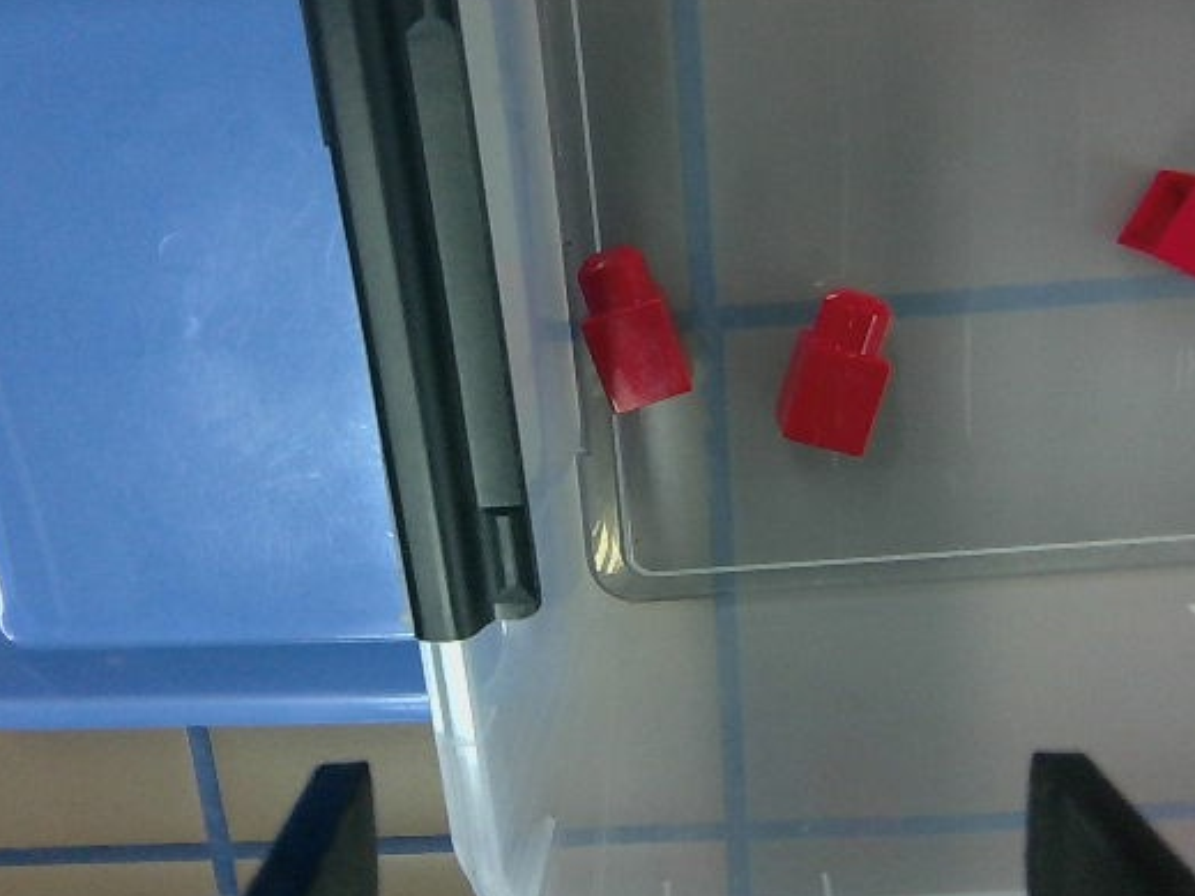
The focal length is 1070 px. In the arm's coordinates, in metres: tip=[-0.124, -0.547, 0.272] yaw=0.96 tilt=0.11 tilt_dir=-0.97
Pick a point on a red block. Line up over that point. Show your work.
Red block: pixel (839, 374)
Where the gripper would land: (671, 394)
Offset right in the image ≈ 0.060 m
Offset up in the image ≈ 0.014 m
Image right, in the arm's axes = (cos(yaw), sin(yaw)) = (cos(0.96), sin(0.96)) = (0.574, 0.819)
Image up, in the arm's axes = (-sin(yaw), cos(yaw)) = (-0.819, 0.574)
Move = offset right × image right + offset up × image up = 0.060 × (0.574, 0.819) + 0.014 × (-0.819, 0.574) = (0.023, 0.057) m
Target = tip + move = (-0.124, -0.547) + (0.023, 0.057) = (-0.101, -0.490) m
Distance to move = √(0.023² + 0.057²) = 0.061 m
Lined up before moving (within 0.02 m)? 0.061 ≥ 0.02, so no
